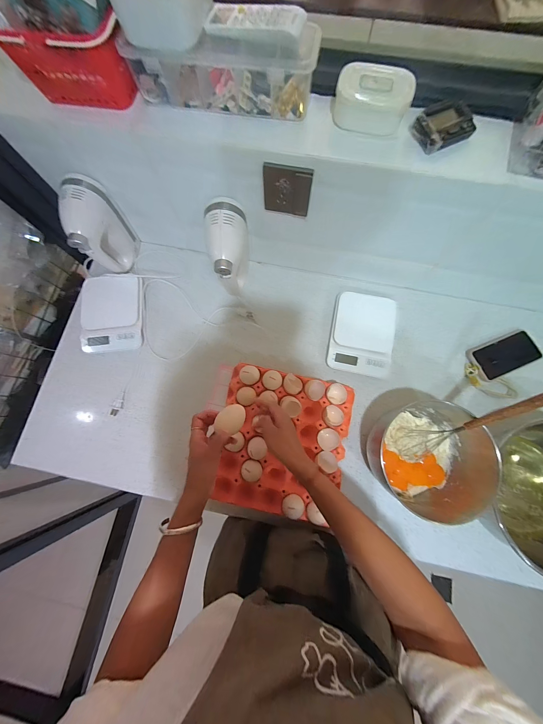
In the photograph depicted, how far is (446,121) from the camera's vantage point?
1.210ft

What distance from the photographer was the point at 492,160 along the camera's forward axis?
0.38 metres

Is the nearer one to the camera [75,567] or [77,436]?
[77,436]

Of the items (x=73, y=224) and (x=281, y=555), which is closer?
(x=281, y=555)

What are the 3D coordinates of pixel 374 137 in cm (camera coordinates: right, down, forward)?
(16.3, -35.5, 39.4)

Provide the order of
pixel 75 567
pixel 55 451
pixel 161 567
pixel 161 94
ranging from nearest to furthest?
pixel 161 567 → pixel 161 94 → pixel 55 451 → pixel 75 567

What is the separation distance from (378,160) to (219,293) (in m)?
0.43

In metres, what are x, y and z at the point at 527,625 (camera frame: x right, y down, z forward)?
(1.254, 1.294, 1.226)

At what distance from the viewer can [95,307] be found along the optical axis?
62.4 cm

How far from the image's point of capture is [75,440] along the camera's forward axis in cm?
60.3

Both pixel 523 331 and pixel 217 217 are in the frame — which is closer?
pixel 217 217

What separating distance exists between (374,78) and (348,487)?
713mm

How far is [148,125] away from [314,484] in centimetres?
66.1

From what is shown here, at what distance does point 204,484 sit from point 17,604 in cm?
202.1

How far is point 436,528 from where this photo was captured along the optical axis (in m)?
0.53

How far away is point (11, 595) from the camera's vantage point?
136.4 cm

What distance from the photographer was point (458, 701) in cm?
21.0

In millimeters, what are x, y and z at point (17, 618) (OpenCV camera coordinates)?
(-1388, 1402, 1367)

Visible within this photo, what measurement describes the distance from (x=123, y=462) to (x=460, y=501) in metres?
0.72

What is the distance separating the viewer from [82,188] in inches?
19.67

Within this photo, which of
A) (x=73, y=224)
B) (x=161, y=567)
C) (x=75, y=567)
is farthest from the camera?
(x=75, y=567)

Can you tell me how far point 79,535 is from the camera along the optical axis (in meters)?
1.55

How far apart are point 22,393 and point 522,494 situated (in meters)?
1.28
